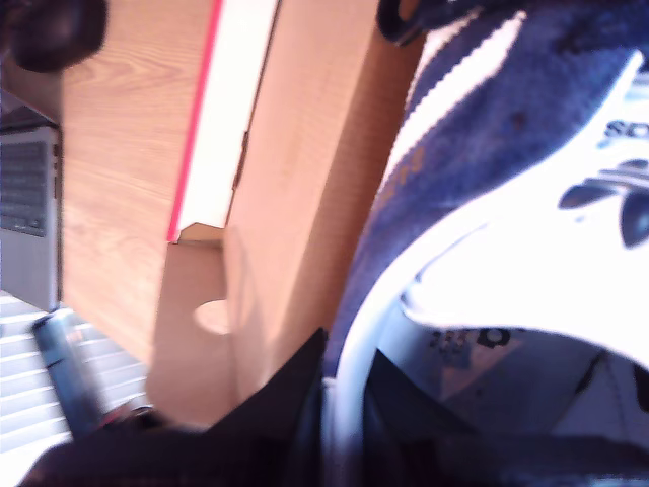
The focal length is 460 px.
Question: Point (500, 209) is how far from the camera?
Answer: 6.7cm.

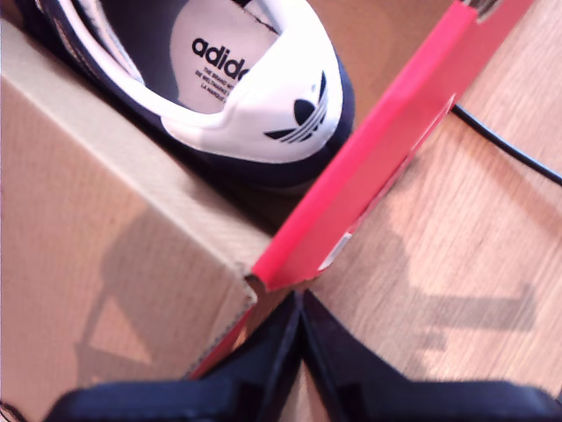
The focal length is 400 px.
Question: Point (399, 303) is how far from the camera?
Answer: 19.4cm.

